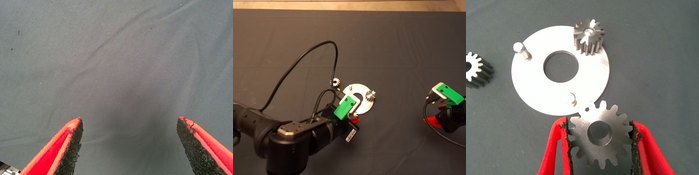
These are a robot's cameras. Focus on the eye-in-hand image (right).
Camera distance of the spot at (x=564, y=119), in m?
0.086 m.
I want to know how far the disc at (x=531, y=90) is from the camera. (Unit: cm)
18.6 cm.
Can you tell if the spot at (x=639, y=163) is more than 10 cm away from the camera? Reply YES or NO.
NO.
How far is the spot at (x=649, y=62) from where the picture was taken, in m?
0.217 m.
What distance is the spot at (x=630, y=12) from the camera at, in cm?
24.2 cm.
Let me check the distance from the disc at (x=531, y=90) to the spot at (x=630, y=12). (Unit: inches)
8.2 in.
